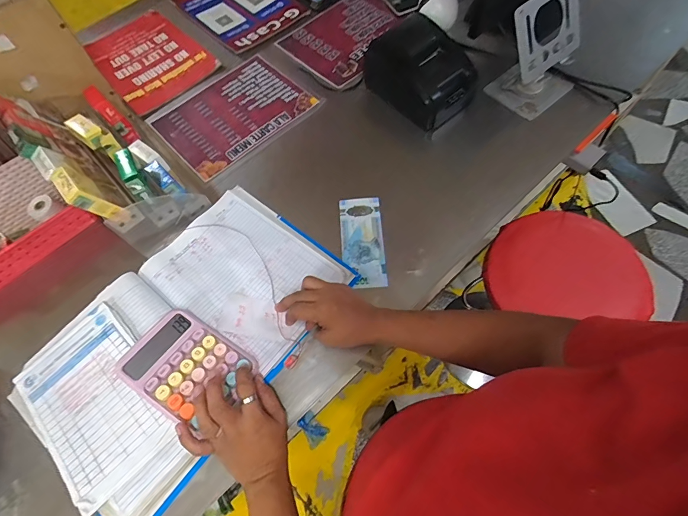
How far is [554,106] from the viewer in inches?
27.34

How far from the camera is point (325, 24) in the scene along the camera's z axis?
856 mm

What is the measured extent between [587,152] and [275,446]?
0.683 meters

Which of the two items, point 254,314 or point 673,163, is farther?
point 673,163

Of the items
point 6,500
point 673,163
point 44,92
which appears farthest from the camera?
point 673,163

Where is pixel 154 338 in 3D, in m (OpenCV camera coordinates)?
(-0.246, 0.105, 0.486)

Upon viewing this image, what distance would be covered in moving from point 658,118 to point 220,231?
6.274 ft

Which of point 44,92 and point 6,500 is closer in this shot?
point 6,500

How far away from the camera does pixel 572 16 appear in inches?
25.88

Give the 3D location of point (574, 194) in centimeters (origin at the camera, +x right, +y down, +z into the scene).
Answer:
(96.9, -26.8, 157.3)

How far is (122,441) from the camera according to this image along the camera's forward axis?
1.502ft

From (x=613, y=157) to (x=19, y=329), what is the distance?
1.944 metres

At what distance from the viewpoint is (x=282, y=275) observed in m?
0.569

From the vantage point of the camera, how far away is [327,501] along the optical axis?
123.3 centimetres

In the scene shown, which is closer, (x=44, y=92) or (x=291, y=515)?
(x=291, y=515)

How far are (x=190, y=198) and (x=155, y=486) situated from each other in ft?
1.298

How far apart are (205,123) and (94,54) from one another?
381 millimetres

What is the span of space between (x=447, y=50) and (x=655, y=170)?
1.355 meters

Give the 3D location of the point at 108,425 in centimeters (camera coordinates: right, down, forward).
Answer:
(-29.5, 20.9, 46.7)

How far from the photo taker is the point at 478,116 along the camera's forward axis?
0.746 metres

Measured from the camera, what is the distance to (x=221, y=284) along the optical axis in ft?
1.857

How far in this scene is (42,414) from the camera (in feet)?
1.577

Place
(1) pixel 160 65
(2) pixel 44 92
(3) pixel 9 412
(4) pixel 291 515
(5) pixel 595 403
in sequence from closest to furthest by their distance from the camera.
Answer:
(5) pixel 595 403
(4) pixel 291 515
(3) pixel 9 412
(2) pixel 44 92
(1) pixel 160 65
